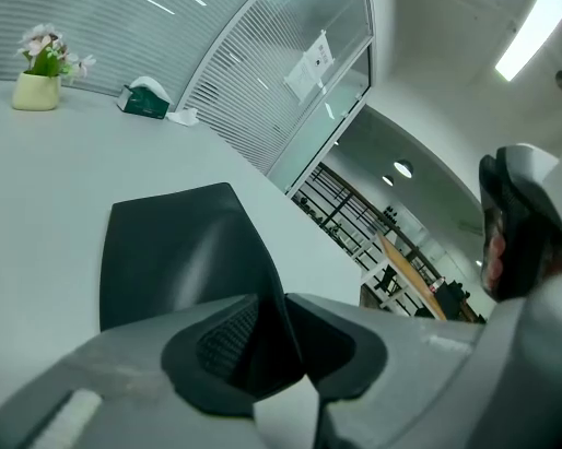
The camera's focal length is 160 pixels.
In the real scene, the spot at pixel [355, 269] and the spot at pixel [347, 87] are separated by 188 cm, point to point.
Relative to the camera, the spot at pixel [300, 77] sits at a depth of 87 cm.
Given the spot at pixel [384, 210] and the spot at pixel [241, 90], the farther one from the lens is the spot at pixel [384, 210].
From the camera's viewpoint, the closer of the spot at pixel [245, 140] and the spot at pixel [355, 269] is the spot at pixel [355, 269].
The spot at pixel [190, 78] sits 49 cm from the camera.
